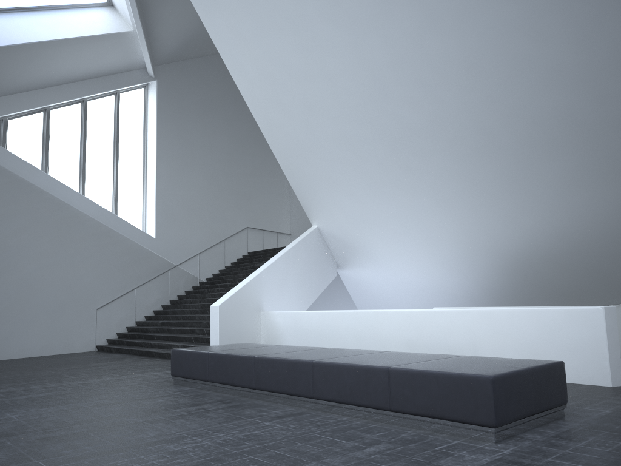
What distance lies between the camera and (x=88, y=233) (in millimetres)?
16757

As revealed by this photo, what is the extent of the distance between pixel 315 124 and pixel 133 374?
683 cm

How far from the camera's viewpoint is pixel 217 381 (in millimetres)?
7763

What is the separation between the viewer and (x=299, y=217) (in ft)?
85.1

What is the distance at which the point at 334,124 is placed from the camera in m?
12.4

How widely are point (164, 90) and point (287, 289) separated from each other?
9.87m

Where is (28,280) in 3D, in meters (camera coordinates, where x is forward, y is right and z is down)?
(14.98, -7.86, 1.31)

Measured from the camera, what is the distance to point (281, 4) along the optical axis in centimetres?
1038

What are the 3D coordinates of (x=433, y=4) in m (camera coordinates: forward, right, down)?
(8.33, 1.90, -3.53)

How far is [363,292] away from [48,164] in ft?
36.4

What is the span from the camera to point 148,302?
60.7 ft

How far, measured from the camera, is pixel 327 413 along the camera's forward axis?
6078 millimetres

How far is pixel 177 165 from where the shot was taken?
20283 mm

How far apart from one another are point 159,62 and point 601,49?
16.1 metres

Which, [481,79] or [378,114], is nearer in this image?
[481,79]

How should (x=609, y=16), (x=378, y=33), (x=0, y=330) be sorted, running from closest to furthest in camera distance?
(x=609, y=16) < (x=378, y=33) < (x=0, y=330)

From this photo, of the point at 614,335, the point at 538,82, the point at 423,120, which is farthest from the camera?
the point at 423,120

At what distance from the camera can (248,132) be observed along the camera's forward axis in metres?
24.3

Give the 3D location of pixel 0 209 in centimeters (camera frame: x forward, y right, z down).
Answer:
(1453, -837, -65)

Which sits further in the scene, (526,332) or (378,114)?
(378,114)

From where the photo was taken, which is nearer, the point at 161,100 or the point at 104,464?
the point at 104,464

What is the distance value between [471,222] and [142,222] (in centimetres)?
1208

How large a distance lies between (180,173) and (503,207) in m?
13.0
